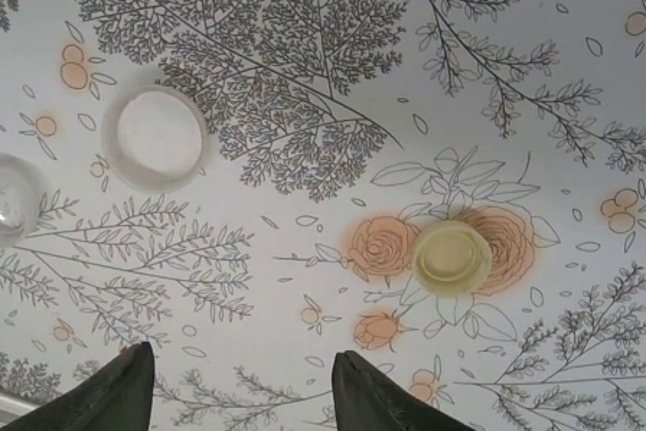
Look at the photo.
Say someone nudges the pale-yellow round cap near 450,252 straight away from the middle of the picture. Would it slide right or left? right
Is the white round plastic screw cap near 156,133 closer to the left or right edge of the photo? left
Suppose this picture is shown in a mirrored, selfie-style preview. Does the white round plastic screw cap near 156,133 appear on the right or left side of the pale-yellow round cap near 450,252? right
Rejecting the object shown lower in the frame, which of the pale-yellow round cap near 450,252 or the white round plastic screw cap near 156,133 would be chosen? the white round plastic screw cap
